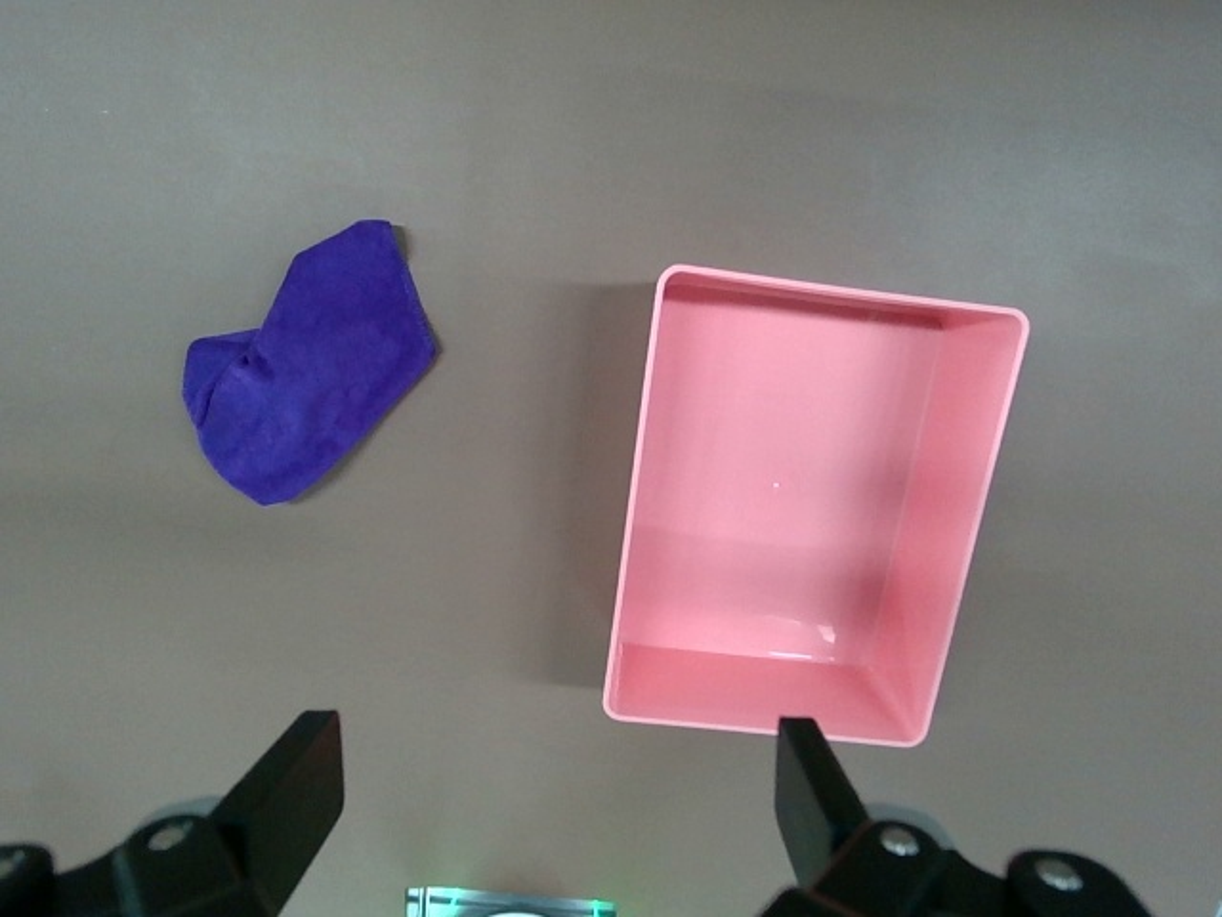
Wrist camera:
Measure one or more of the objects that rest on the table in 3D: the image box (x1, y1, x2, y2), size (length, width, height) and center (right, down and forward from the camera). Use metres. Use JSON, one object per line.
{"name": "blue cloth", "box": [183, 220, 437, 504], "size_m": [0.210, 0.131, 0.039], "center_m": [-0.222, -0.069, 0.551]}

